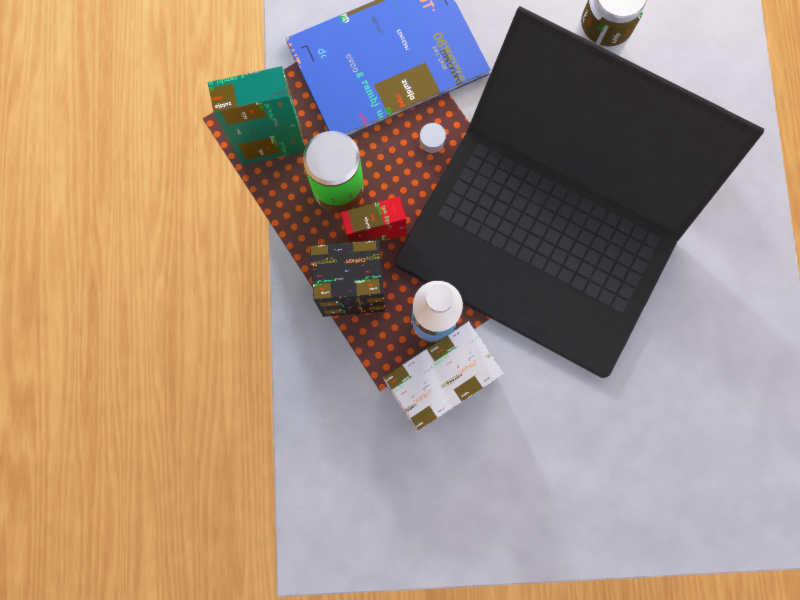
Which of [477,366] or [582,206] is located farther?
[582,206]

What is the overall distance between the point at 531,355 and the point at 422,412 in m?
0.170

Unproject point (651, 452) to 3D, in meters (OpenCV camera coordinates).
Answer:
(0.310, 0.188, 1.018)

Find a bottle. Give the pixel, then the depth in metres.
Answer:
(436,310), 0.887 metres

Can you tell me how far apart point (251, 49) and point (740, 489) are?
61.21 inches

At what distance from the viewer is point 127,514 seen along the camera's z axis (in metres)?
1.847

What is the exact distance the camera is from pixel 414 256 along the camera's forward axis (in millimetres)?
1048

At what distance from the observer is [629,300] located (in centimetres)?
103.8

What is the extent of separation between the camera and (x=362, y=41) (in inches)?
43.24

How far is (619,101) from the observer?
95.6 centimetres

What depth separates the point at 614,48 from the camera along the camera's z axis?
1.041 meters

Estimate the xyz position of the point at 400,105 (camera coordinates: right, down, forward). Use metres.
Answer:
(0.001, -0.255, 1.082)

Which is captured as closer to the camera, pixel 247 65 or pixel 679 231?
pixel 679 231

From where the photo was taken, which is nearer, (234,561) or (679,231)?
(679,231)

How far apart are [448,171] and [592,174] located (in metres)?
0.182

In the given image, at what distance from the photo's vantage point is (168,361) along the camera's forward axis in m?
1.908

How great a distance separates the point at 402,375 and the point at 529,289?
20.3 cm

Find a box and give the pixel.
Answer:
(257, 115)

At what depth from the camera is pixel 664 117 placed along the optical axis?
3.101ft
